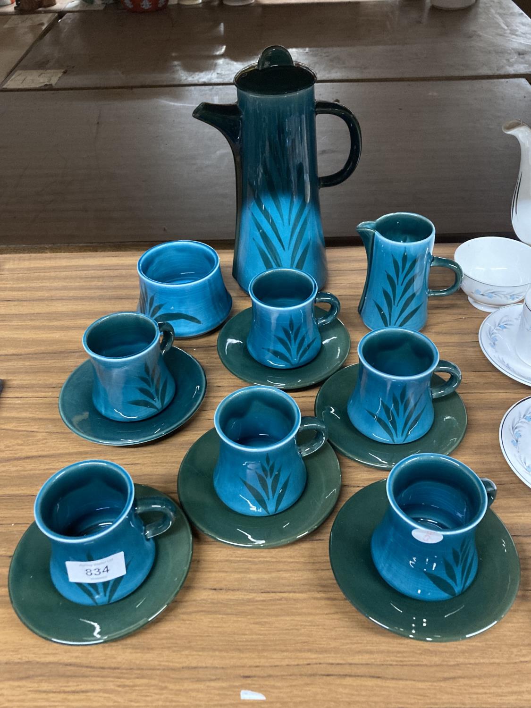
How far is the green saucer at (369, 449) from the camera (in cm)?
64.5
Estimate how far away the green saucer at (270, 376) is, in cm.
73.1
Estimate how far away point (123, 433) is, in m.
0.677
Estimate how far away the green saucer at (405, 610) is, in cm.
50.4
